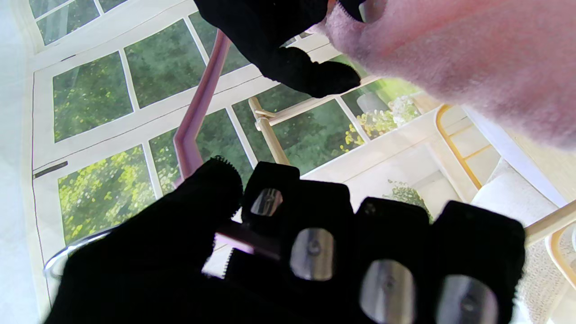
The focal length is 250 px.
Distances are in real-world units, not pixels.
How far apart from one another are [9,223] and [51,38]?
488mm

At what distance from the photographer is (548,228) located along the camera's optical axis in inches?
9.48

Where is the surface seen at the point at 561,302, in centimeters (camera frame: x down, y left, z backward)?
(22.8, -43.4, -38.7)

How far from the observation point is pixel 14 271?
407 millimetres

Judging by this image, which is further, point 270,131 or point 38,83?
point 38,83

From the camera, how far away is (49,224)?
437 mm

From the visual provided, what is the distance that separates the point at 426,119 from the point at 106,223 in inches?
25.52

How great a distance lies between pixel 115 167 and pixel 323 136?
0.416m

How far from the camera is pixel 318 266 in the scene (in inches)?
2.39

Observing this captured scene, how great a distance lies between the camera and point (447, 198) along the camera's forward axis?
467mm

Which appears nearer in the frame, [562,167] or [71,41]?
[562,167]

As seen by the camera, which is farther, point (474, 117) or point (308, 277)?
point (474, 117)

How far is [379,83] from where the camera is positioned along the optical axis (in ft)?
1.770

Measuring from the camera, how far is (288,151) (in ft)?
1.561

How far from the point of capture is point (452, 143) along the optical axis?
0.498 meters

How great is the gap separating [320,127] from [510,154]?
358 millimetres

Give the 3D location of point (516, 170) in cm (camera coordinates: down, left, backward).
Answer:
(1.5, -42.4, -46.4)
